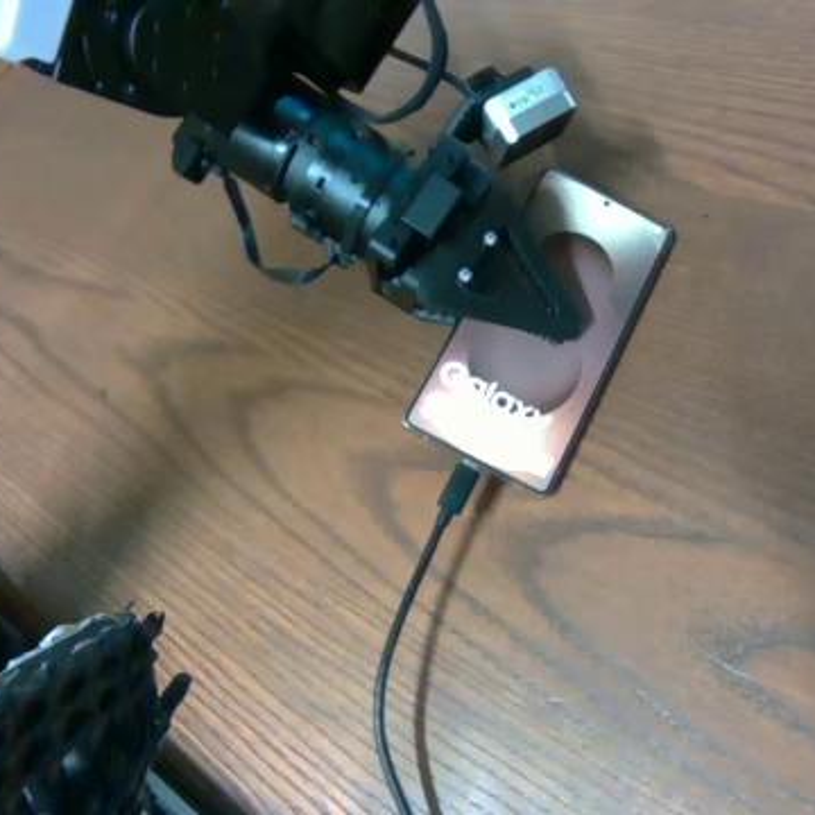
- Euclidean distance to the phone from fingertips (centimetres): 26.7
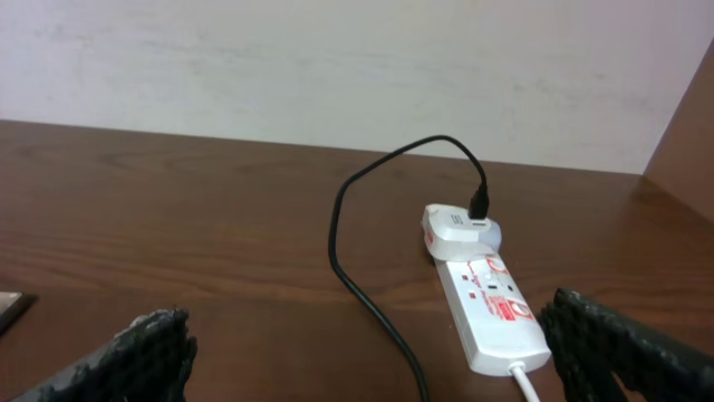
- Euclidean distance to the white adapter at (502,335) from fingertips (centimetres): 22.4
